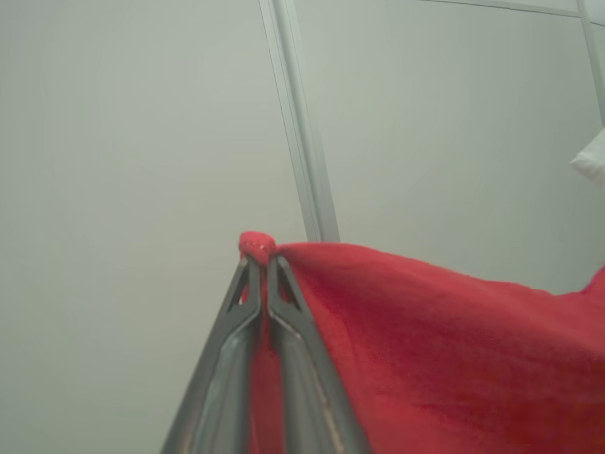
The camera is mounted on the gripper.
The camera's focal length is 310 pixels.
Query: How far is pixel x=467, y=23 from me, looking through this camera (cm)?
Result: 75.8
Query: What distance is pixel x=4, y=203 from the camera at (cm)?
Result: 37.7
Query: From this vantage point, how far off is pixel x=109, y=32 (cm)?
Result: 45.3
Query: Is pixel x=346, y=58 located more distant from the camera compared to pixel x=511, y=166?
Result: no
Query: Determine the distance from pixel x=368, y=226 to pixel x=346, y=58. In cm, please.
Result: 33.2
